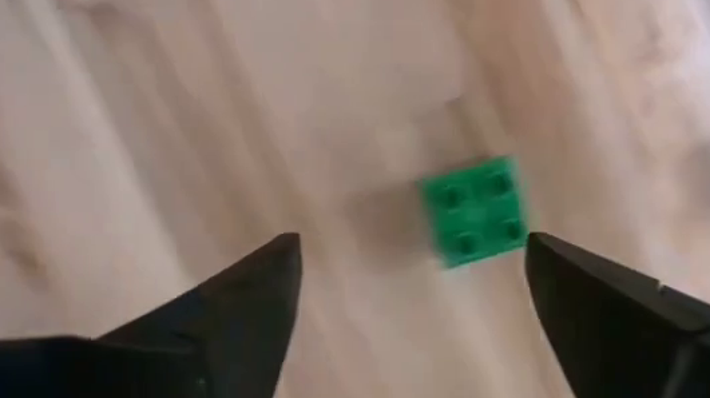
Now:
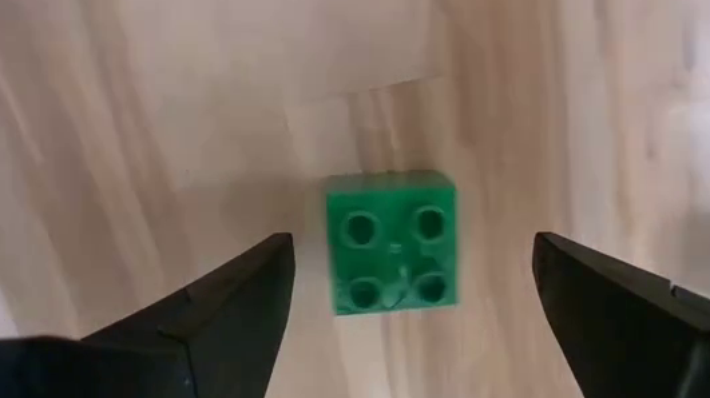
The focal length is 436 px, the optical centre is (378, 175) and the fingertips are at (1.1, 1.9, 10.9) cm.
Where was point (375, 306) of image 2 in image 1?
[476, 251]
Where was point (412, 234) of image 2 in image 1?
[488, 198]
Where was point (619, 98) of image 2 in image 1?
[608, 73]
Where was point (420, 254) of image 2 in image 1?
[498, 212]
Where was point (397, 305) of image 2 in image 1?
[492, 245]
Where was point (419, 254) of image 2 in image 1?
[497, 212]
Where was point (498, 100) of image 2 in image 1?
[522, 97]
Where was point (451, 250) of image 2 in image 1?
[519, 204]
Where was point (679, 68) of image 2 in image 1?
[647, 42]
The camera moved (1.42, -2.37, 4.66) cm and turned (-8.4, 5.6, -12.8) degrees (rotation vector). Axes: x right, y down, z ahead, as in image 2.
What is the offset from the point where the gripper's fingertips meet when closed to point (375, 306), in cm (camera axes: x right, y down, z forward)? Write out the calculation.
Same point in image 1: (476, 251)
Lens distortion: small
Without the rotation = (476, 251) rotated by (8.4, -5.6, 12.8) degrees = (419, 201)
Parallax in y = 201 - 306 = -105 px
Pixels from centre = 201 - 175 = 26 px
Depth = (focal length × move down - pixels from centre × move ahead) / parallax = (436 × (-2.37) - 26 × 4.66) / (-105) = (-1033.32 - 121.16) / (-105) = -1154.48 / (-105) = 11.0 cm
Right of the camera = (x - centre x) × depth / focal length = (375 - 378) × 11.0 / 436 = -0.1 cm
Down from the camera = (y - centre y) × depth / focal length = (306 - 175) × 11.0 / 436 = 3.3 cm
Offset = (right, down, depth) - fingertips = (-0.1, 3.3, 11.0) - (1.1, 1.9, 10.9) = (-1.2, 1.4, 0.1) cm
Between the fingers? maybe
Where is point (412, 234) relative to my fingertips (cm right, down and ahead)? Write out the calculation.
Same point in image 1: (488, 198)
Lens distortion: small
Without the rotation = (488, 198) rotated by (8.4, -5.6, 12.8) degrees = (443, 153)
Parallax in y = 153 - 234 = -81 px
Pixels from centre = 153 - 175 = -22 px
Depth = (focal length × move down - pixels from centre × move ahead) / parallax = (436 × (-2.37) - (-22) × 4.66) / (-81) = (-1033.32 - (-102.52)) / (-81) = -930.8 / (-81) = 11.5 cm
Right of the camera = (x - centre x) × depth / focal length = (412 - 378) × 11.5 / 436 = 0.9 cm
Down from the camera = (y - centre y) × depth / focal length = (234 - 175) × 11.5 / 436 = 1.6 cm
Offset = (right, down, depth) - fingertips = (0.9, 1.6, 11.5) - (1.1, 1.9, 10.9) = (-0.2, -0.3, 0.6) cm
Between the fingers? maybe
